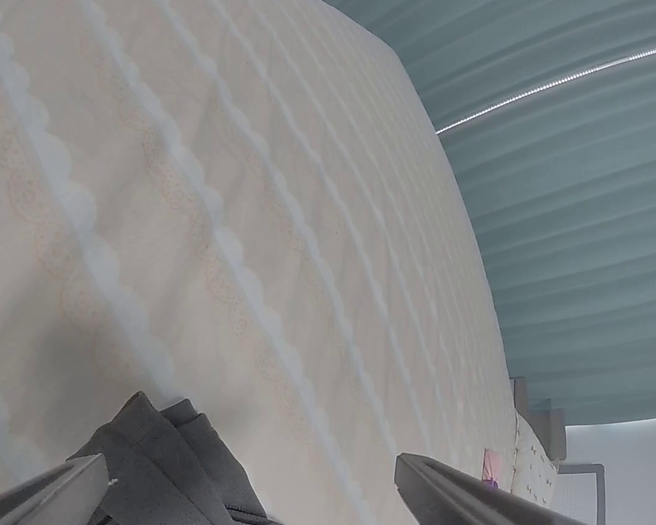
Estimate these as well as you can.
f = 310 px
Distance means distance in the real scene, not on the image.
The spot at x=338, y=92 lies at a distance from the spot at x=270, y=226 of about 30.3 cm.
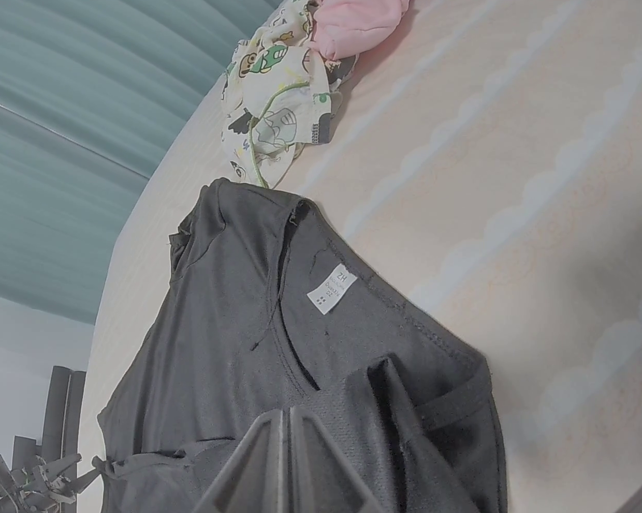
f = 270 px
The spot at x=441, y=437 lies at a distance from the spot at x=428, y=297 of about 6.9 cm.
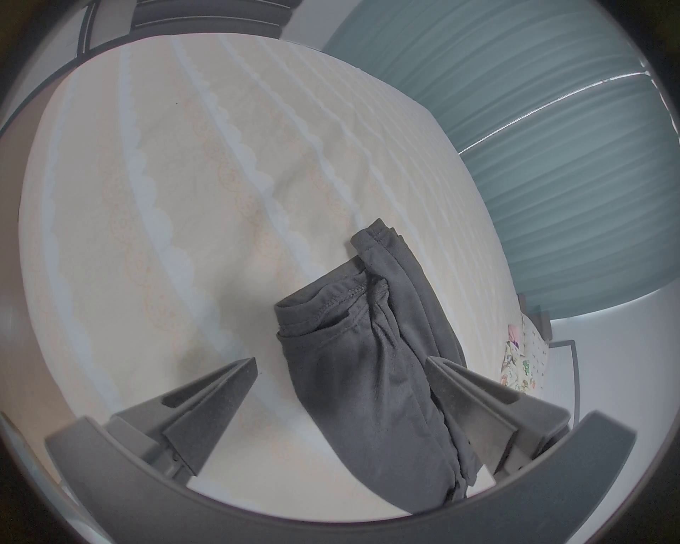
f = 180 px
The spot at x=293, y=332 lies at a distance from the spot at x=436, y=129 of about 107.6 cm.
